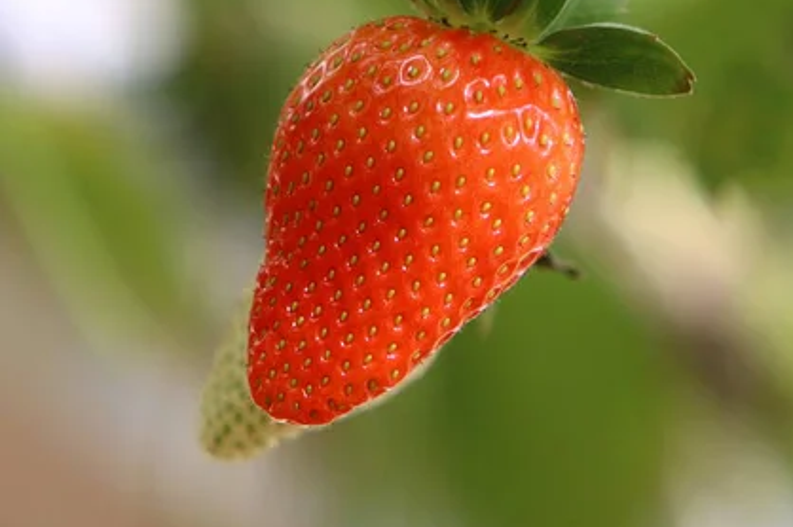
Input: Tell me if the strawberry @ (x=431, y=158) is nearer to the camera than 0.3 m.
Options: Yes | No
Output: Yes
Input: how far away is the spot at (x=312, y=163) from the spot at (x=359, y=321)
(Unit: meters)
Output: 0.015 m.
Input: Looking at this photo, what's the depth of the spot at (x=528, y=160)?
Options: 0.297 m | 0.189 m
Output: 0.189 m
Input: what is distance of the spot at (x=359, y=321) to the camera
Options: 0.125 m | 0.285 m | 0.188 m
Output: 0.188 m
Input: If I'm looking through this camera, how far away is the green leaf @ (x=617, y=59)?
Options: 0.388 m | 0.188 m
Output: 0.188 m
Input: Does the gap between the lens and the spot at (x=312, y=163) exceed 0.091 m?
Options: No | Yes
Output: Yes
